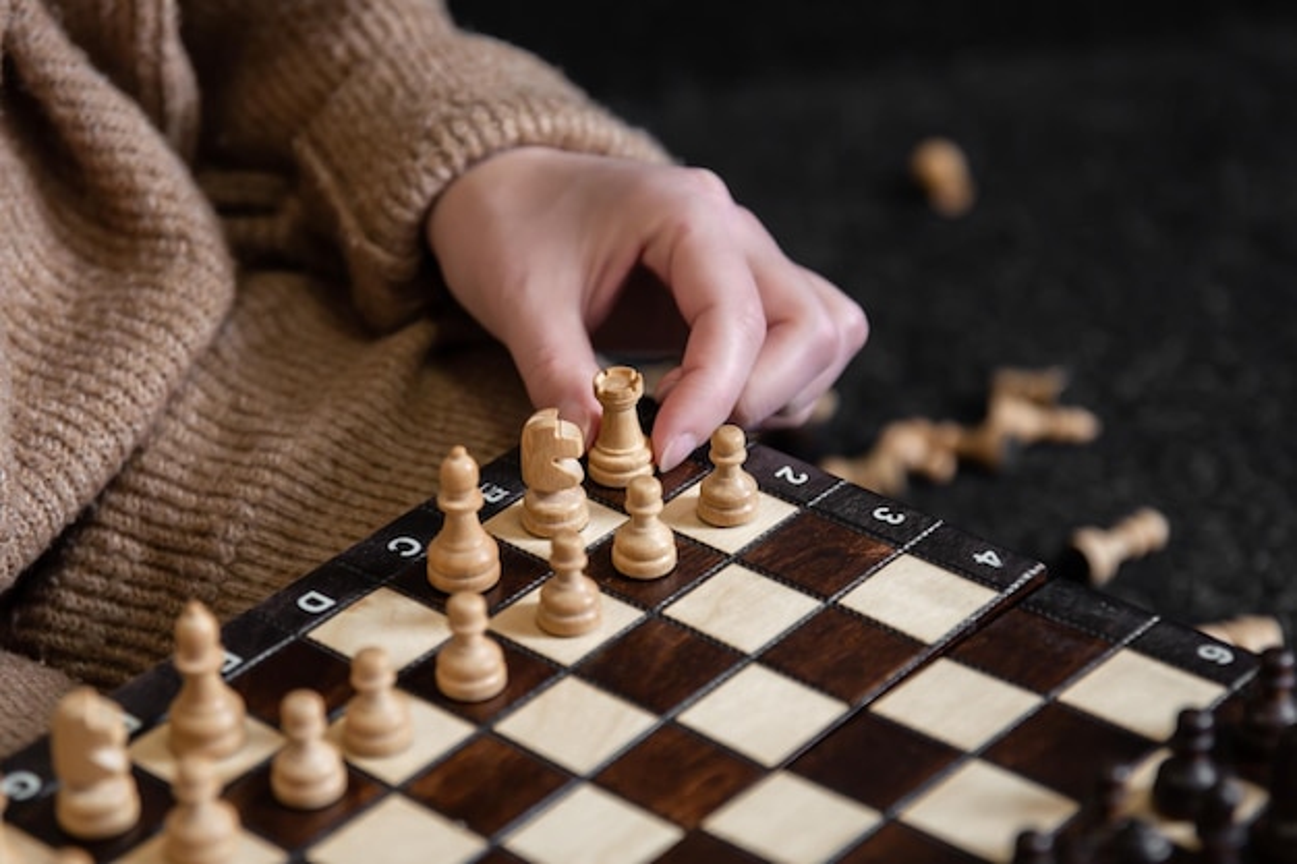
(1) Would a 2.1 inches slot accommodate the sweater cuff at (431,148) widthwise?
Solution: No.
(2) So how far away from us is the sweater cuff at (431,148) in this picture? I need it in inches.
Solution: 38.4 inches.
